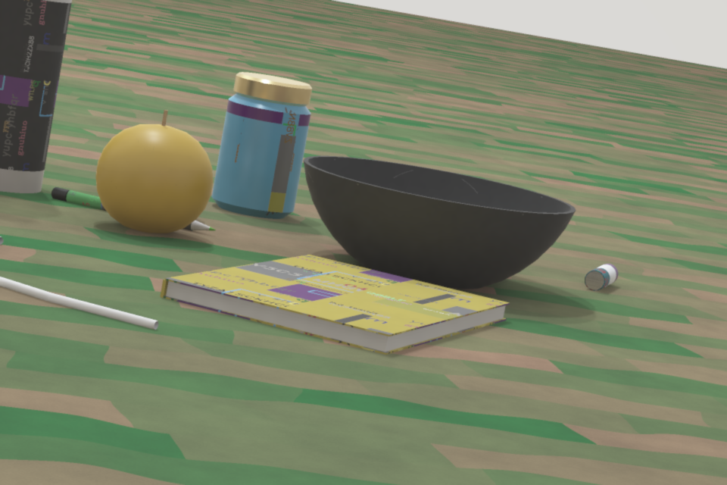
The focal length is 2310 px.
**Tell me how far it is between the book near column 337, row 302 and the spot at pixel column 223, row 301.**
0.2 ft.

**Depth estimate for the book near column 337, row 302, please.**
4.2 ft.

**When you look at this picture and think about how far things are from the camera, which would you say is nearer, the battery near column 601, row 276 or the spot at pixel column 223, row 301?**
The spot at pixel column 223, row 301.

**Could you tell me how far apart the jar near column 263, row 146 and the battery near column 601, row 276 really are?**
0.8 ft.

